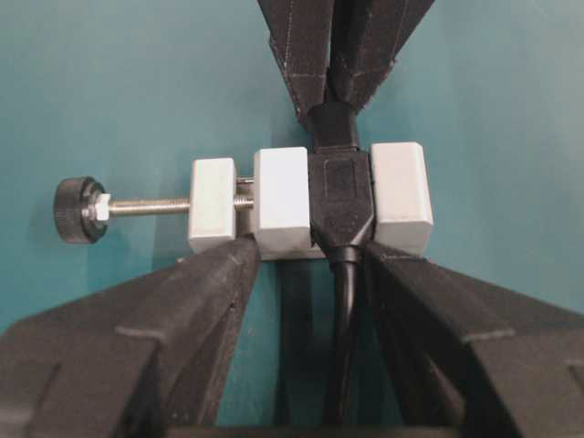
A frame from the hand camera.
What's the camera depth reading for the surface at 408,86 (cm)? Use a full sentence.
From the lens, the surface at 408,86 is about 21.4 cm away.
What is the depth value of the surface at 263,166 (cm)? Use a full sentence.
The z-distance from the camera to the surface at 263,166 is 16.1 cm.
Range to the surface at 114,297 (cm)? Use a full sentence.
In this image, the depth of the surface at 114,297 is roughly 10.2 cm.
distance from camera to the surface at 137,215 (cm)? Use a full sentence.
The z-distance from the camera to the surface at 137,215 is 18.4 cm.
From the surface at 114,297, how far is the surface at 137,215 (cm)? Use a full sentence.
The straight-line distance between the surface at 114,297 and the surface at 137,215 is 8.4 cm.
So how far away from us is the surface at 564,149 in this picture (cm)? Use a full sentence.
The camera's distance to the surface at 564,149 comes out to 20.0 cm.
